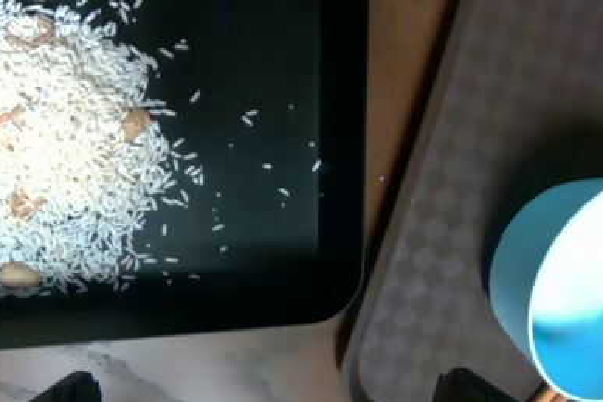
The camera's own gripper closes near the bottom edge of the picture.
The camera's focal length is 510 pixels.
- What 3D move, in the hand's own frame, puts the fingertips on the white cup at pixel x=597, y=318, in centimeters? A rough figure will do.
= right 19, down 11, forward 17
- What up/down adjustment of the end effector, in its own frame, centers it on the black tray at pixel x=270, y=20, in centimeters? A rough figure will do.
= up 5
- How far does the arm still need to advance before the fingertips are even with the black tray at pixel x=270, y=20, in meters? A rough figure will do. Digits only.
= 0.19
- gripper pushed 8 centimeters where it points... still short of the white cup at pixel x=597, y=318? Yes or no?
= yes
